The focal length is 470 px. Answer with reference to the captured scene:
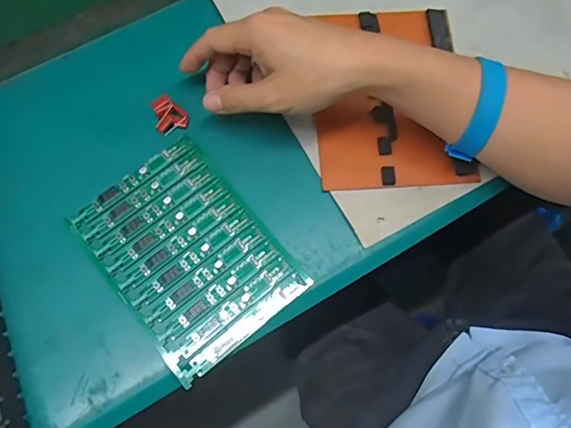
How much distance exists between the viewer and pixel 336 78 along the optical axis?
0.335 metres

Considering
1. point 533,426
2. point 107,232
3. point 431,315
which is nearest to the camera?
point 533,426

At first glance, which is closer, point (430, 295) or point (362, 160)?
point (362, 160)

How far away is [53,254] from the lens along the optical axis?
0.368 meters

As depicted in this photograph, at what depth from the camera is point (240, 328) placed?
1.171 ft

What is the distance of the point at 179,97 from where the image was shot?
413 mm

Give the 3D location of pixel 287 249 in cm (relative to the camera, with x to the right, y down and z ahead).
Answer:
(0.1, 2.8, 37.7)

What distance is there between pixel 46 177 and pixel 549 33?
48.3 centimetres

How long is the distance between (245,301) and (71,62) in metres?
0.269

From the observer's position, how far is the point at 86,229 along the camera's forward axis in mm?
374

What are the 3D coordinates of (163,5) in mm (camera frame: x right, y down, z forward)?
(-115, -196, 446)

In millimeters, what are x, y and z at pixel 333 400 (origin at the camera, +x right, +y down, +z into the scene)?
(54, 209, 529)

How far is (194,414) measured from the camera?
0.983m

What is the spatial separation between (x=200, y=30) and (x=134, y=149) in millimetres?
125

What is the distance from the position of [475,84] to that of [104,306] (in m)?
0.317

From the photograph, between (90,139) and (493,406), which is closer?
(493,406)

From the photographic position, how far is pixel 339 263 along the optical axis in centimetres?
37.4

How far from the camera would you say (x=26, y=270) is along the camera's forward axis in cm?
36.5

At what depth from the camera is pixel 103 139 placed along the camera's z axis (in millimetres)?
405

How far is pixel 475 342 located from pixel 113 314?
0.376m

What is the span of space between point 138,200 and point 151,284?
7.0 centimetres

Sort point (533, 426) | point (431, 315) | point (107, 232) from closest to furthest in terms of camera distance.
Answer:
point (533, 426), point (107, 232), point (431, 315)

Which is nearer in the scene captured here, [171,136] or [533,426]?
[533,426]
